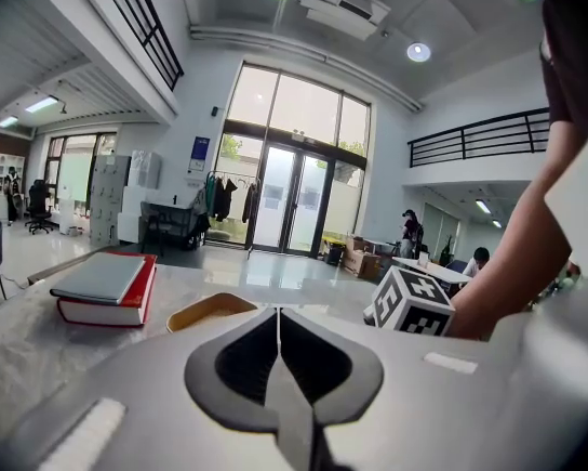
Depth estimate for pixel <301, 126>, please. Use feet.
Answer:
about 10.8 feet
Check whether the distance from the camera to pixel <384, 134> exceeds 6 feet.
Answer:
yes
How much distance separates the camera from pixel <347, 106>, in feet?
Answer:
about 11.6 feet
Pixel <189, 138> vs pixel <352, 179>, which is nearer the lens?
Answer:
pixel <189, 138>
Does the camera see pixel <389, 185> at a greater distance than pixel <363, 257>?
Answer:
yes
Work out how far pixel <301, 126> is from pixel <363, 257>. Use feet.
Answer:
about 10.4 feet
